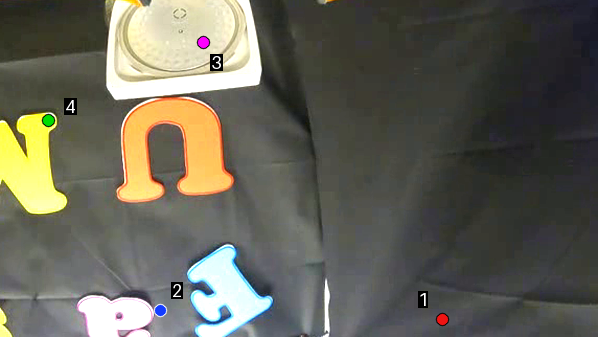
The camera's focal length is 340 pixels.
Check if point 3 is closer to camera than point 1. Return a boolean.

True

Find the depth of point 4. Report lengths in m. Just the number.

0.626

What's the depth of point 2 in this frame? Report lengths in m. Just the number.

0.845

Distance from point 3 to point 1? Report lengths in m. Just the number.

0.871

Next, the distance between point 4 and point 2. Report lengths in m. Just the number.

0.684

